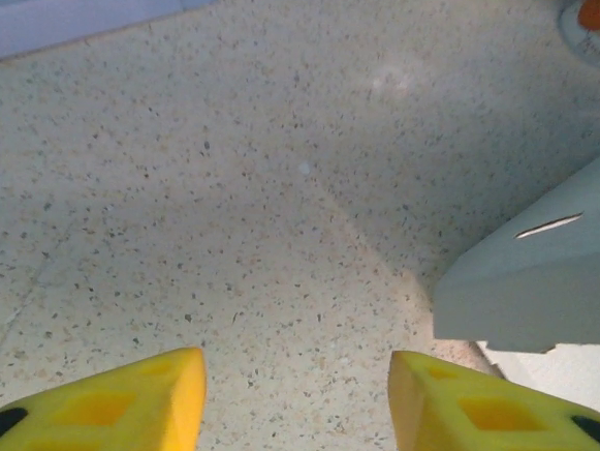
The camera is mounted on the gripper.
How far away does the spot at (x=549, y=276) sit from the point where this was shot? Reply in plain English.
Roughly 15.4 cm.
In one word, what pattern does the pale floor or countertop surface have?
Speckled
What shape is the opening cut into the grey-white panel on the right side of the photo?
A long, thin slit
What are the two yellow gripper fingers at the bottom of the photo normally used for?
Grasping and holding objects
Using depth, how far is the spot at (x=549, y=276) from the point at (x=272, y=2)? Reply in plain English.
Somewhere around 26.7 cm.
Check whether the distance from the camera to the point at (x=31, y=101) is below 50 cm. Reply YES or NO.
YES.
